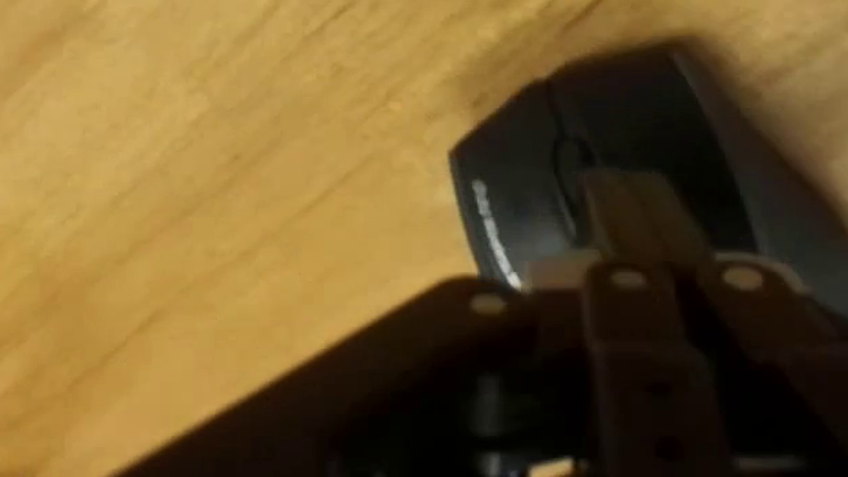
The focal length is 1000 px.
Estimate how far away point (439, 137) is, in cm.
22.3
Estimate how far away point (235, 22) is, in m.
0.219
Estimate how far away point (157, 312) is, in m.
0.266
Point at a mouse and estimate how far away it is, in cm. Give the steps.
Location: (631, 110)
Edge pixels: (450, 153), (811, 182)
Span in the image = sqrt((811 - 450)^2 + (182 - 153)^2) = 362 px
Actual span: about 7.4 cm
Distance from the camera = focal length * actual span / span in the image = 1000 * 7.4 / 362 = 20.4 cm
